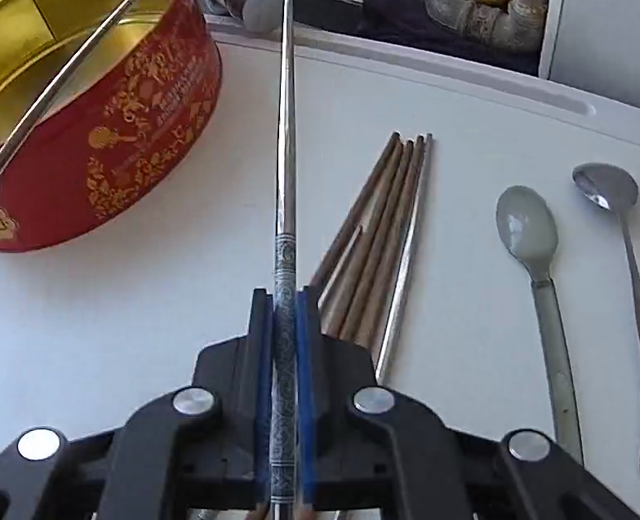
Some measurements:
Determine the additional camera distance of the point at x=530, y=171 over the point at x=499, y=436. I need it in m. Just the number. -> 0.065
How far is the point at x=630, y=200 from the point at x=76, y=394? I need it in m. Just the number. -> 0.307
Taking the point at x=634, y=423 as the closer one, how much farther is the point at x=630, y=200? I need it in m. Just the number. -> 0.039
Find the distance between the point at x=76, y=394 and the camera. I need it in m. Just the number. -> 0.235
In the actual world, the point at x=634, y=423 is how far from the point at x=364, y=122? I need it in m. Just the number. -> 0.232
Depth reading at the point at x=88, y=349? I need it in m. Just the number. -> 0.248
